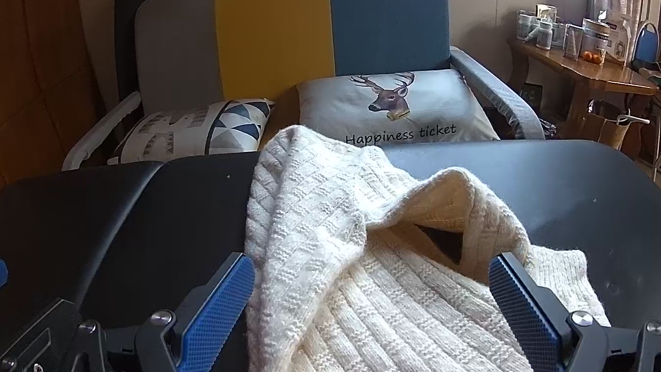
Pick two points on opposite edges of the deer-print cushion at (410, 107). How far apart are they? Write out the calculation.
True size ≈ 48.4 cm
Edge pixels: (300, 112), (479, 104)
Size in pixels = √((479 - 300)² + (112 - 104)²) = 179 px
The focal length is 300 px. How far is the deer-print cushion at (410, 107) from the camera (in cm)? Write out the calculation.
Depth = focal length · true size / size in pixels = 300 · 48.4 / 179 = 81.1 cm
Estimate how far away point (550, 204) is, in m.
0.33
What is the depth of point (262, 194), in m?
0.33
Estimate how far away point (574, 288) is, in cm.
21.9
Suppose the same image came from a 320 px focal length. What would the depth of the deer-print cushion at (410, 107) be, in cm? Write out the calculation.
Depth = focal length · true size / size in pixels = 320 · 48.4 / 179 = 86.5 cm
